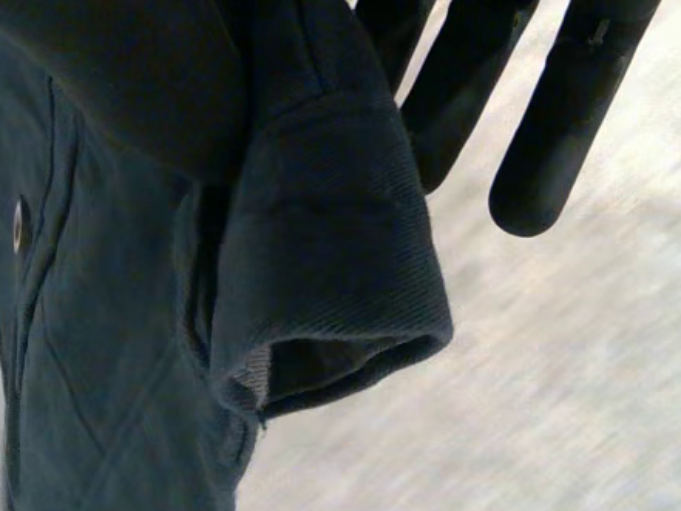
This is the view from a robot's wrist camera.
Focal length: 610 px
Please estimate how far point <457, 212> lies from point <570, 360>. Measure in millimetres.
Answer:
171 millimeters
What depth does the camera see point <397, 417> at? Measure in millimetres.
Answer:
587 millimeters
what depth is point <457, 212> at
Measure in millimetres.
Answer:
599 millimeters
